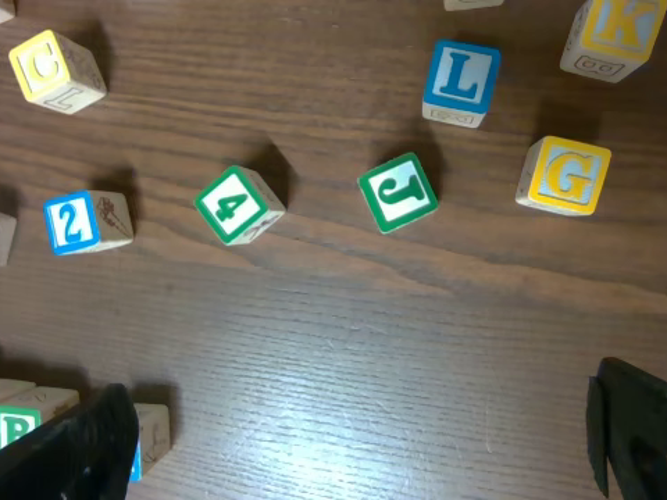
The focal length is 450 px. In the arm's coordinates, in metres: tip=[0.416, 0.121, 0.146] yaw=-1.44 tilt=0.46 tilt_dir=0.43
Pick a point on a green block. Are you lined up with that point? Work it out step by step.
Green block: at (396, 188)
Spot straight below the gripper: (392, 314)
Error right in the image: about 0.004 m
Error up in the image: about 0.065 m
Image right, in the arm's axes = (cos(yaw), sin(yaw)) = (cos(-1.44), sin(-1.44)) = (0.130, -0.991)
Image up, in the arm's axes = (-sin(yaw), cos(yaw)) = (0.991, 0.130)
Move = error right * image right + error up * image up = 0.004 * (0.130, -0.991) + 0.065 * (0.991, 0.130) = (0.065, 0.004) m
Goal = tip + move = (0.416, 0.121) + (0.065, 0.004) = (0.481, 0.125) m
Length of the move = sqrt(0.065^2 + 0.004^2) = 0.065 m
Lined up (within 0.02 m)? 0.065 >= 0.02, so no
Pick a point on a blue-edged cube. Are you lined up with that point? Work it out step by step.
Blue-edged cube: at (460, 85)
Spot straight below the gripper: (392, 314)
Error right in the image: about 0.033 m
Error up in the image: about 0.113 m
Image right, in the arm's axes = (cos(yaw), sin(yaw)) = (cos(-1.44), sin(-1.44)) = (0.130, -0.991)
Image up, in the arm's axes = (-sin(yaw), cos(yaw)) = (0.991, 0.130)
Move = error right * image right + error up * image up = 0.033 * (0.130, -0.991) + 0.113 * (0.991, 0.130) = (0.116, -0.018) m
Goal = tip + move = (0.416, 0.121) + (0.116, -0.018) = (0.532, 0.103) m
Length of the move = sqrt(0.116^2 + (-0.018)^2) = 0.117 m
Lined up (within 0.02 m)? 0.117 >= 0.02, so no
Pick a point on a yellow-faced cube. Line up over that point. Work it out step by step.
Yellow-faced cube: at (566, 165)
Spot straight below the gripper: (392, 314)
Error right in the image: about 0.080 m
Error up in the image: about 0.074 m
Image right, in the arm's axes = (cos(yaw), sin(yaw)) = (cos(-1.44), sin(-1.44)) = (0.130, -0.991)
Image up, in the arm's axes = (-sin(yaw), cos(yaw)) = (0.991, 0.130)
Move = error right * image right + error up * image up = 0.080 * (0.130, -0.991) + 0.074 * (0.991, 0.130) = (0.084, -0.070) m
Goal = tip + move = (0.416, 0.121) + (0.084, -0.070) = (0.500, 0.051) m
Length of the move = sqrt(0.084^2 + (-0.070)^2) = 0.109 m
Lined up to begin with (within 0.02 m)? 0.109 >= 0.02, so no
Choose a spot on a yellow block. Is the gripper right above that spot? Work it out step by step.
Yellow block: at (40, 68)
Spot straight below the gripper: (392, 314)
Error right in the image: about -0.186 m
Error up in the image: about 0.131 m
Image right, in the arm's axes = (cos(yaw), sin(yaw)) = (cos(-1.44), sin(-1.44)) = (0.130, -0.991)
Image up, in the arm's axes = (-sin(yaw), cos(yaw)) = (0.991, 0.130)
Move = error right * image right + error up * image up = -0.186 * (0.130, -0.991) + 0.131 * (0.991, 0.130) = (0.106, 0.201) m
Goal = tip + move = (0.416, 0.121) + (0.106, 0.201) = (0.522, 0.322) m
Length of the move = sqrt(0.106^2 + 0.201^2) = 0.227 m
Lined up (within 0.02 m)? 0.227 >= 0.02, so no
